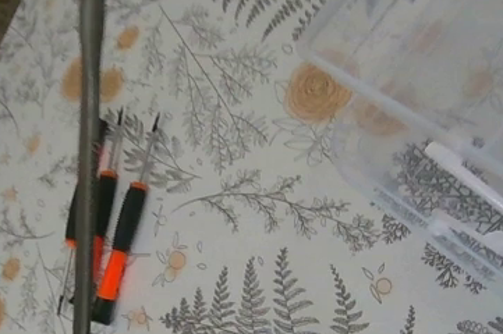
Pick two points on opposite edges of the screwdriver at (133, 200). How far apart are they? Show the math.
Physical size ≈ 14.1 cm
Edges: (100, 321), (158, 115)
Apparent size = √((158 - 100)² + (321 - 115)²) = 214 px
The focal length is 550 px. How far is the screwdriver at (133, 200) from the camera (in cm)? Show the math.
Distance = focal length · physical size / apparent size = 550 · 14.1 / 214 = 36.2 cm
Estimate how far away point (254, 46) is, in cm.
33.6
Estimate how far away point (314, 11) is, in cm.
31.4
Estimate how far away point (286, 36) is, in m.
0.322
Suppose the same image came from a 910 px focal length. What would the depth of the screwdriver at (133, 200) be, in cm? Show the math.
Distance = focal length · physical size / apparent size = 910 · 14.1 / 214 = 60.0 cm
